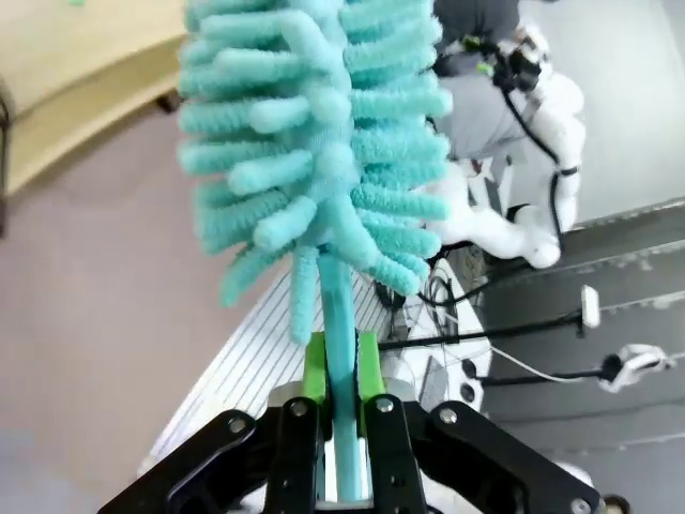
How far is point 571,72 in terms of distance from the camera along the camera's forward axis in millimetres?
2686

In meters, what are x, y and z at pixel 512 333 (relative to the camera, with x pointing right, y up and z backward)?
(0.326, -0.136, -0.694)

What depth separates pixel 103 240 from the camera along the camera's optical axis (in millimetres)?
537

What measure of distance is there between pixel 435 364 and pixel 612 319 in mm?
2345

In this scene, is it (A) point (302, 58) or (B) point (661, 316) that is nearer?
(A) point (302, 58)

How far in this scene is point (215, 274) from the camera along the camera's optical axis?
691 mm

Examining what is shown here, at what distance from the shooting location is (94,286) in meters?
0.51

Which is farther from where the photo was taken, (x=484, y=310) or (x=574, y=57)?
(x=484, y=310)

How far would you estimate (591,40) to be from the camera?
2400 mm

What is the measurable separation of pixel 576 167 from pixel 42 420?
1155mm

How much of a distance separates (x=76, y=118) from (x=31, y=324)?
0.967 feet

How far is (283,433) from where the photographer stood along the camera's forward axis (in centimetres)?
9.6

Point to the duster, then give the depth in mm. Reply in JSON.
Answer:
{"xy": [310, 139], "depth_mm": 97}

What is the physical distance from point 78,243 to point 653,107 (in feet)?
13.05

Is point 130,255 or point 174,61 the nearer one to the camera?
point 174,61

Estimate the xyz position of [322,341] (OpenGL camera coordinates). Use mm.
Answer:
(-7, -27, -133)

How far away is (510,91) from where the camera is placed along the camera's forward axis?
730mm

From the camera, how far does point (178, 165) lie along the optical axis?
66.6 centimetres
